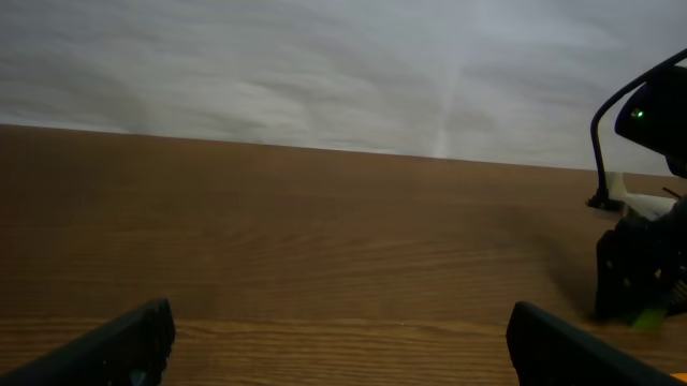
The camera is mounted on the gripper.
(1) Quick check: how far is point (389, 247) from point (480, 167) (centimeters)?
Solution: Best guess: 33.6 cm.
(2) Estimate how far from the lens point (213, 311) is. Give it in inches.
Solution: 12.0 in.
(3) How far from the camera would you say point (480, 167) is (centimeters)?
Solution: Approximately 65.2 cm.
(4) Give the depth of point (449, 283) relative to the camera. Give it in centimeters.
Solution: 37.0 cm, roughly.
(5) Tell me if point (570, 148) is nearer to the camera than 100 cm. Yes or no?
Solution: Yes
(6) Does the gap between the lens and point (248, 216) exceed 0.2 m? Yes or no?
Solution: Yes
